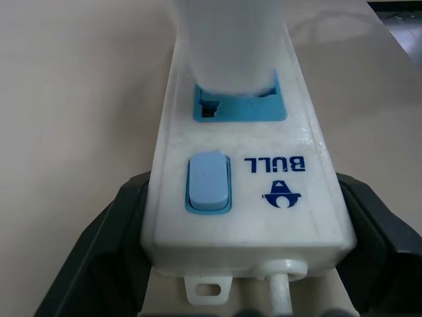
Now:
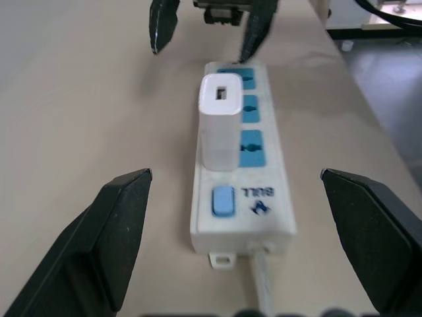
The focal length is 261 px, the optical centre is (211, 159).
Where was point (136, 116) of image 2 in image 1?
[80, 60]
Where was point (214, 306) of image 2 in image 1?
out of view
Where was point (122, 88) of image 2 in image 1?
[66, 23]
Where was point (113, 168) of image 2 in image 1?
[34, 134]
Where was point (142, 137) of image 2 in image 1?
[86, 89]
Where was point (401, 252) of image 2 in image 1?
on the gripper
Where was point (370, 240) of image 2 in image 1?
on the gripper
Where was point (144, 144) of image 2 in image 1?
[87, 99]
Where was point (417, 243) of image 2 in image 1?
on the gripper
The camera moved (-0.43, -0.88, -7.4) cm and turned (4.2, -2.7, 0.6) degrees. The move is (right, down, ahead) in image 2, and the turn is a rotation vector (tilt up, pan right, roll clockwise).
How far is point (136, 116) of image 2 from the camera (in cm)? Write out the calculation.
Same point in image 1: (80, 60)
Lens distortion: small
Without the rotation = (80, 60) rotated by (-4.2, 2.7, -0.6) degrees = (97, 84)
Parallax in x = 97 - 136 = -39 px
Pixels from centre = 97 - 211 = -114 px
Depth = (focal length · move right - pixels from centre · move ahead) / parallax = (261 · (-0.43) - (-114) · (-7.4)) / (-39) = (-112.23 - 843.6) / (-39) = -955.83 / (-39) = 24.5 cm
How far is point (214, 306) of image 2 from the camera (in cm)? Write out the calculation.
Same point in image 1: out of view, so can't triangulate
Estimated depth ≈ 14.4 cm
